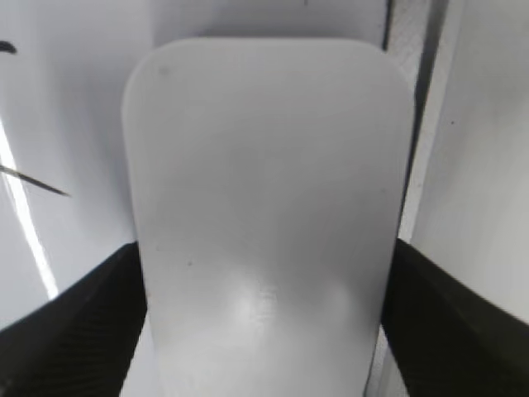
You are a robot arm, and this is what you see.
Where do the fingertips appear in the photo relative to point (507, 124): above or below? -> In the photo, the fingertips are below point (507, 124).
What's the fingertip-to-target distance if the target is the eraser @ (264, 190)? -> It measures 0.035 m.
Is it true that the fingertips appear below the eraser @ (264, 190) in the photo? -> Yes.
